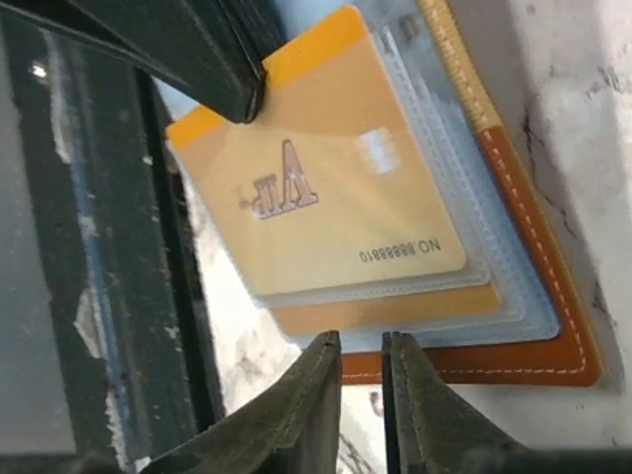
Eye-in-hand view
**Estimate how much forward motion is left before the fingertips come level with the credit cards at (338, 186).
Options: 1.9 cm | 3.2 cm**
1.9 cm

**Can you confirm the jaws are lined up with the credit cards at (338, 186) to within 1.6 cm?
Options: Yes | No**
No

